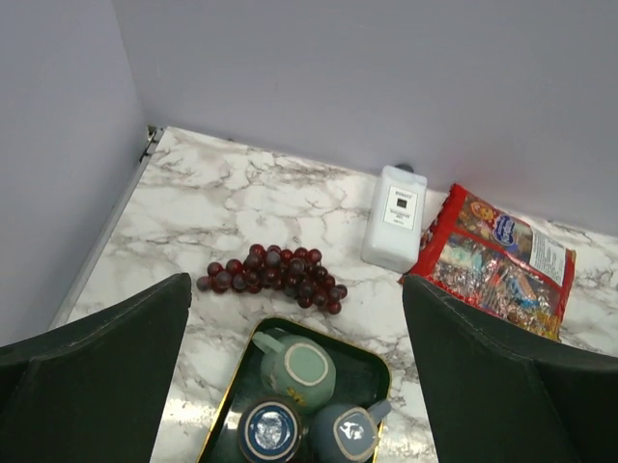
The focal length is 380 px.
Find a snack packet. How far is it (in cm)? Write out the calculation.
Location: (497, 260)
Opposite edges: (431, 227), (567, 302)
Size in pixels = √((567 − 431)² + (302 − 227)²) = 155 px
Real size ≈ 22.5 cm
Depth = focal length × real size ÷ size in pixels = 380 × 22.5 ÷ 155 = 55.2 cm
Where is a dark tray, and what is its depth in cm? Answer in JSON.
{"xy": [365, 371], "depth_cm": 48.2}
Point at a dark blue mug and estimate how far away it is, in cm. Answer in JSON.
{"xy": [270, 431], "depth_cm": 35.8}
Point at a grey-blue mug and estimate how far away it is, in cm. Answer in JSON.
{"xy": [348, 431], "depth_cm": 36.2}
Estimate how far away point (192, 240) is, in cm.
53.3
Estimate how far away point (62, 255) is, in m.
0.480
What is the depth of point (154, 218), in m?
0.540
